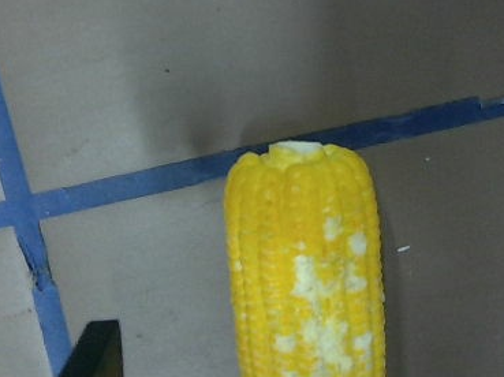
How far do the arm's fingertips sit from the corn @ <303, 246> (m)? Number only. 0.033
